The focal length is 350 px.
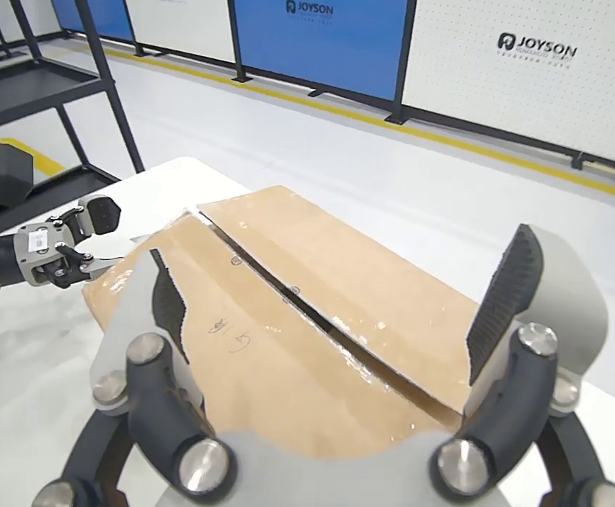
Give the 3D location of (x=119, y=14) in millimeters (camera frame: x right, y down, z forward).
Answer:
(-1637, -2037, 2919)

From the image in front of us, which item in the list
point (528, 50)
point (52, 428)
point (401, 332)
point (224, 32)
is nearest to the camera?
point (401, 332)

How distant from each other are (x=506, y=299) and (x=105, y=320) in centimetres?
31.1

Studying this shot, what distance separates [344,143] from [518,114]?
3.472 ft

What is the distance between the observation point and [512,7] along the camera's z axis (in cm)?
155.6

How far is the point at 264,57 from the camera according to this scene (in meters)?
2.555

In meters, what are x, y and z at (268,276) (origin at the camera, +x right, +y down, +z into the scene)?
(-0.033, 0.021, 0.320)

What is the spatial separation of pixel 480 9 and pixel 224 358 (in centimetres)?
220.3

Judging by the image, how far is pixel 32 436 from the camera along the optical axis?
417mm

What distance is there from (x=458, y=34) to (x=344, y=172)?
3.541 feet

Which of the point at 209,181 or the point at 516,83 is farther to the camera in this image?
the point at 516,83

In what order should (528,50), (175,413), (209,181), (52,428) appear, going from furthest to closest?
1. (528,50)
2. (209,181)
3. (52,428)
4. (175,413)

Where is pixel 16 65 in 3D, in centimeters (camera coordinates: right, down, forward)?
(-75.9, -48.4, 91.1)

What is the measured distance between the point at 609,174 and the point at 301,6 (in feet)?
7.264

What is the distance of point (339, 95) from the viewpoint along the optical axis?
245.9cm

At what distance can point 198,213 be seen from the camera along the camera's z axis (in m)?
0.367

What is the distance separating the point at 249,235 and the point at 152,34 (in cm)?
343.2

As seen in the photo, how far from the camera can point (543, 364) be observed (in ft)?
0.229

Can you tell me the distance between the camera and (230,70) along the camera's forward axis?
2.872m

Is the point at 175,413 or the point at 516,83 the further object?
the point at 516,83

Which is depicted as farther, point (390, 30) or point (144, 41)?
point (144, 41)

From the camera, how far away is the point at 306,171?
1831 millimetres

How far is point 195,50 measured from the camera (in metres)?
2.814
